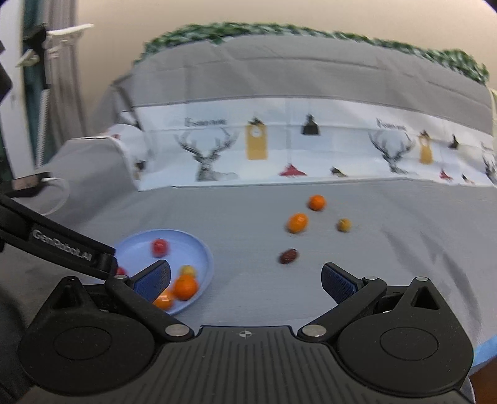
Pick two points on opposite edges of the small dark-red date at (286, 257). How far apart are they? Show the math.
True size ≈ 3.8 cm
Endpoints: (278, 262), (298, 251)
Apparent size = √((298 − 278)² + (262 − 251)²) = 23 px
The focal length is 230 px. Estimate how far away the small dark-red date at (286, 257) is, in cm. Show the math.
Distance = focal length × true size ÷ apparent size = 230 × 3.8 ÷ 23 = 38.0 cm
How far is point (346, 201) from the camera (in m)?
0.52
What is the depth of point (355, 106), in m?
0.63
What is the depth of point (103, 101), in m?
0.68
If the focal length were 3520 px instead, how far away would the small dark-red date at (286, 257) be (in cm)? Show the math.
Distance = focal length × true size ÷ apparent size = 3520 × 3.8 ÷ 23 = 581.6 cm
